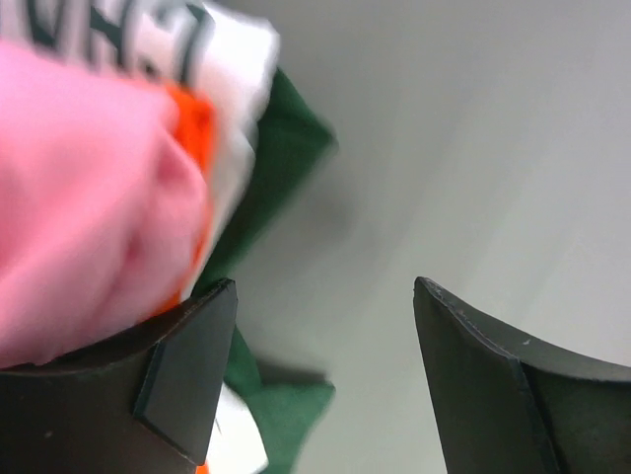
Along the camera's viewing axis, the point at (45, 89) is 3 in out.
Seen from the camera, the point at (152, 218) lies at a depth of 4 in.
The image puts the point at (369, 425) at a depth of 8 in.
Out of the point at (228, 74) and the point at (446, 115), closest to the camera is the point at (228, 74).
